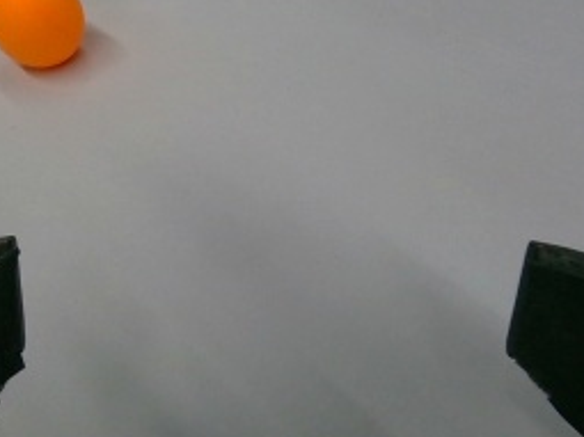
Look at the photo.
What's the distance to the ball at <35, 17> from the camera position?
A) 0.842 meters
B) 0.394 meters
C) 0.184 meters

C

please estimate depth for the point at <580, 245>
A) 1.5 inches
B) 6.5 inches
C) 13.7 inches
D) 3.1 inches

B

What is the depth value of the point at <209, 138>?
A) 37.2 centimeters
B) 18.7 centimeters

B

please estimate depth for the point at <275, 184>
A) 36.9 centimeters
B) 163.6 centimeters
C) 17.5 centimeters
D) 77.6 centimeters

C

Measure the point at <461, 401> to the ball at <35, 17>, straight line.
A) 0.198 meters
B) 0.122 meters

A

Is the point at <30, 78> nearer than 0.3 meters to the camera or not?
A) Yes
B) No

A

